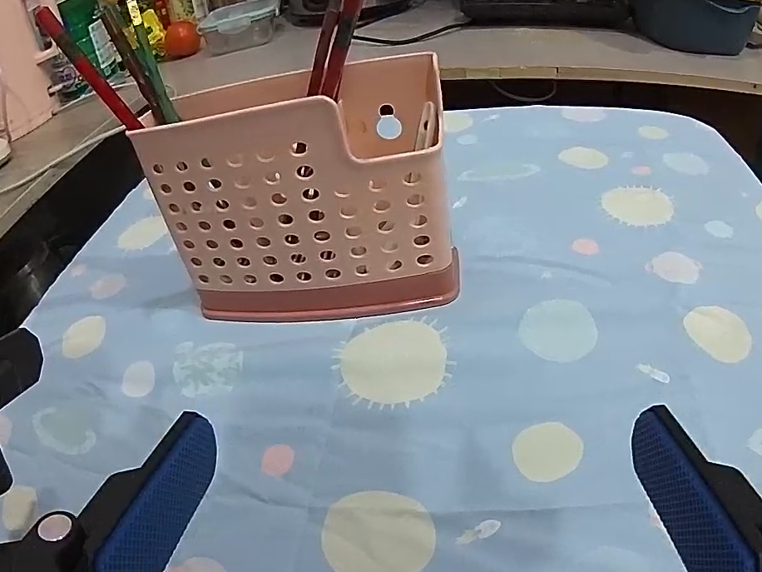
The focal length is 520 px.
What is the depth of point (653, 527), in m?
0.197
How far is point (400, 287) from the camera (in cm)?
32.0
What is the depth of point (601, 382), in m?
0.264
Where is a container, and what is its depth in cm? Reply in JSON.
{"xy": [235, 27], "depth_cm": 77.8}
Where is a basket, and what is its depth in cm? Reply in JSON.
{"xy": [290, 200], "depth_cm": 27.8}
